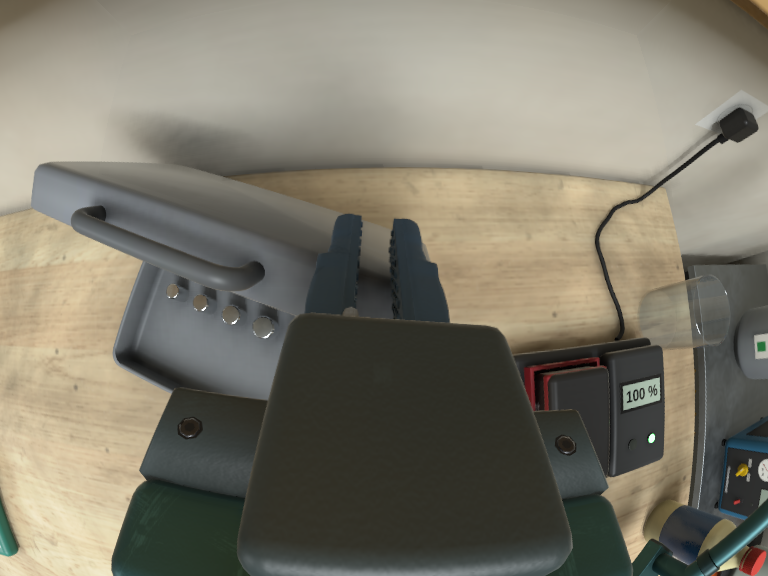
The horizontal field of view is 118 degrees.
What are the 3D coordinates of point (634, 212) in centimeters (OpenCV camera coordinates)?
(35.1, -10.6, 43.6)

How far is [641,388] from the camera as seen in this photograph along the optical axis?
32.9 centimetres

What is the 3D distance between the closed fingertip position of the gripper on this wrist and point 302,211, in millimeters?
119

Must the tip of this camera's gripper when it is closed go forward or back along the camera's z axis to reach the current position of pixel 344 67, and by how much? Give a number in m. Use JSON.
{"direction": "forward", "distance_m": 0.080}

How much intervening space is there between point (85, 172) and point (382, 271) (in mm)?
191

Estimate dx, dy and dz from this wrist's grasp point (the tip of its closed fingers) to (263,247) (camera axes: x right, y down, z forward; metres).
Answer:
(-0.049, 0.007, -0.009)

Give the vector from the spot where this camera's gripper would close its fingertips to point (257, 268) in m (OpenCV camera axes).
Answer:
(-0.050, 0.016, -0.014)

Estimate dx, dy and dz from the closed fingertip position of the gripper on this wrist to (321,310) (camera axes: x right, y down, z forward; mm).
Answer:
(-14, 31, -65)

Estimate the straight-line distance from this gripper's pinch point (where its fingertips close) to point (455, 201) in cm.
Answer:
26.9

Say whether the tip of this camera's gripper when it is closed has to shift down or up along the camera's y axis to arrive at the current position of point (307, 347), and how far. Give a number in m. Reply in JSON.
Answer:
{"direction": "down", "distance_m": 0.032}

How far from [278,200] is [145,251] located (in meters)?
0.161

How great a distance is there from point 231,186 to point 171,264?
0.559ft

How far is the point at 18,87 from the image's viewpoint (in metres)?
0.168

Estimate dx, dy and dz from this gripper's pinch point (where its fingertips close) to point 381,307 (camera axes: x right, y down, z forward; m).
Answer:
(0.003, 0.033, -0.006)

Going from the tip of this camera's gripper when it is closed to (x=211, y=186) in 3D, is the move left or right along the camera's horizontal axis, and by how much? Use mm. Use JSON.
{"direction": "left", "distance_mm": 125}

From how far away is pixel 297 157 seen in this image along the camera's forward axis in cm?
37.7

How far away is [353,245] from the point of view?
0.137 metres

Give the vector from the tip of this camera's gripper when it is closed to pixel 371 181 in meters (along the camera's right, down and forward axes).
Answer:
(-0.010, -0.095, 0.241)

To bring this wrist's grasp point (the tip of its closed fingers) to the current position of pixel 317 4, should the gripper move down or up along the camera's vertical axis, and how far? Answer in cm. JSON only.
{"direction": "up", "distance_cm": 15.2}

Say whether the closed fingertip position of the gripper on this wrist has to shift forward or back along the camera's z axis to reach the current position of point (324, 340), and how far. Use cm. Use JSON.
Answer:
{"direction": "back", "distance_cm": 12.1}
